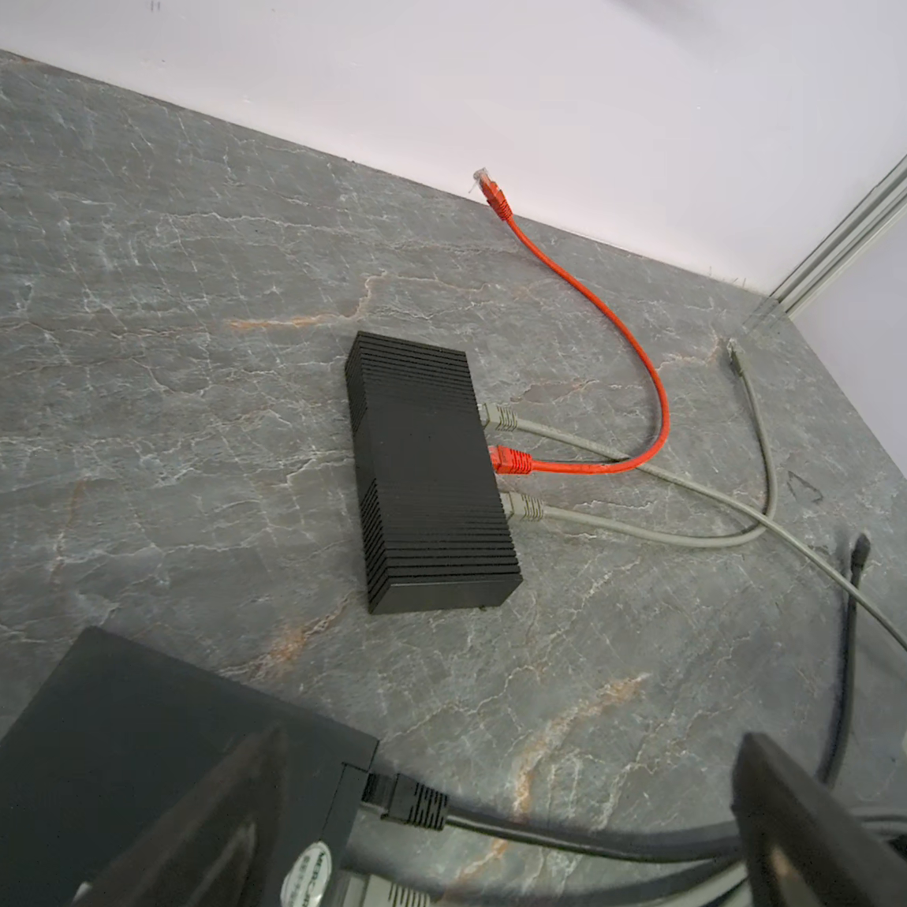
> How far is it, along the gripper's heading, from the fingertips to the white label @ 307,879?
Around 2.9 cm to go.
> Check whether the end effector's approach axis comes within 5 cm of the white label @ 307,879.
No.
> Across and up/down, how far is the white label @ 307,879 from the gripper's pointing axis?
You'd move 5.5 cm to the left and 8.6 cm down.
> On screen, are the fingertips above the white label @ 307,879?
Yes.
